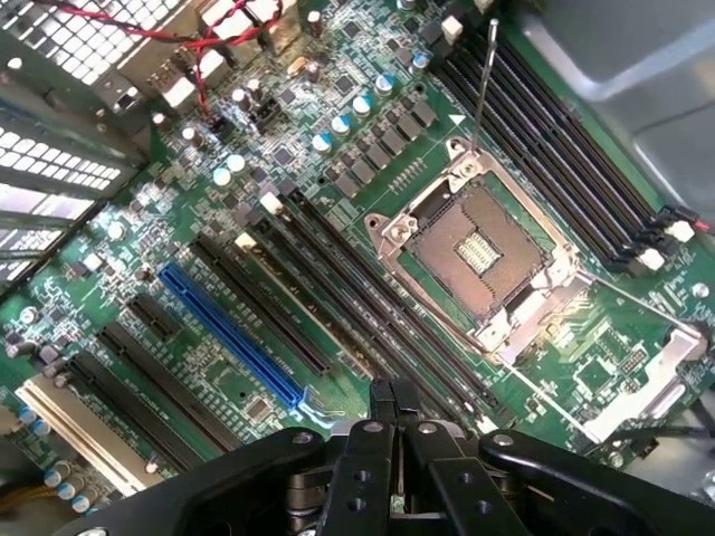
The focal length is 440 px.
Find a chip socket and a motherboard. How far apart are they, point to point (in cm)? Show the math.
Chip socket: at (473, 246), depth: about 22.2 cm
Motherboard: at (316, 239), depth: about 21.5 cm
Difference in the image plane: about 7.8 cm
Depth difference = 22.2 - 21.5 = 0.7 cm
Total distance = sqrt(difference in the image plane^2 + depth difference^2) = sqrt(7.8^2 + 0.7^2) = 7.8 cm
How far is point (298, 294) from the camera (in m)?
0.22
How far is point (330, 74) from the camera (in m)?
0.21
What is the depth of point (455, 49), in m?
0.20
